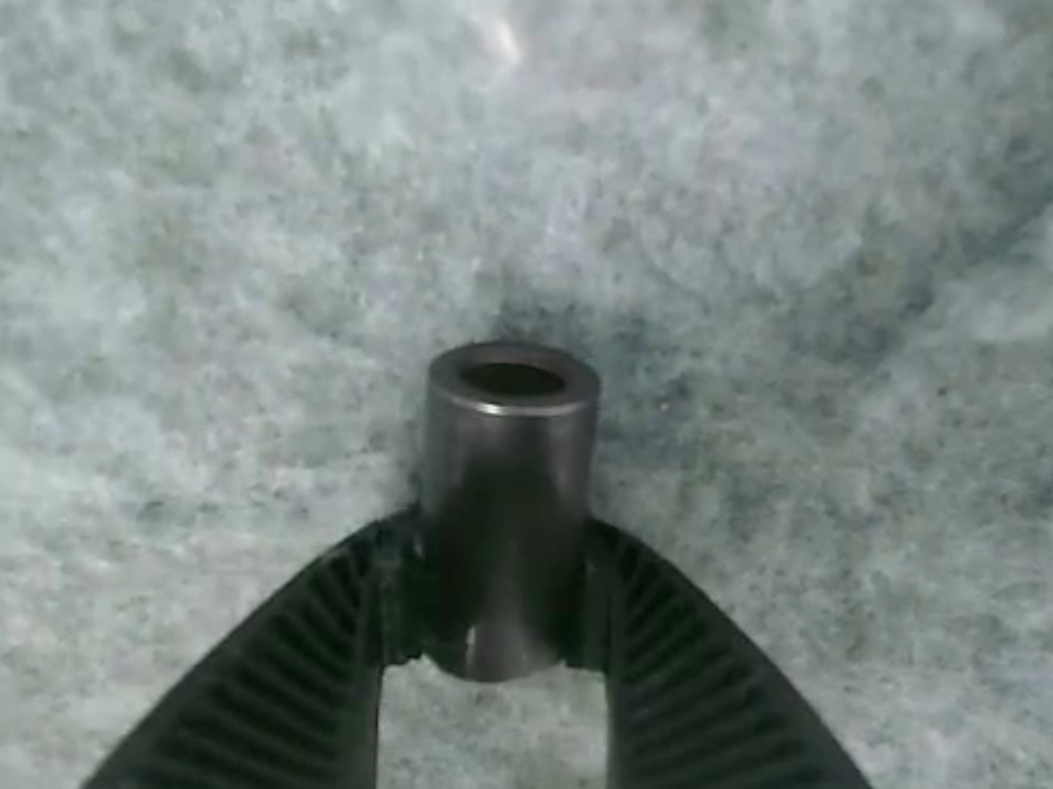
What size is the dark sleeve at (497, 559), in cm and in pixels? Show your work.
Real size: about 3.9 cm
Endpoints: (487, 681), (517, 342)
Apparent size = sqrt((517 - 487)^2 + (681 - 342)^2) = 340 px
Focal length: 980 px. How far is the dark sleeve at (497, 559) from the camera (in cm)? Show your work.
Distance from the camera = focal length * real size / apparent size = 980 * 3.9 / 340 = 11.2 cm
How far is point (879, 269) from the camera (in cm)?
11.7
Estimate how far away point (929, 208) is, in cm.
11.5
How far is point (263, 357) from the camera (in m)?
0.116
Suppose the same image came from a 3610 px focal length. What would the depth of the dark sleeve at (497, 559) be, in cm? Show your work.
Distance from the camera = focal length * real size / apparent size = 3610 * 3.9 / 340 = 41.4 cm
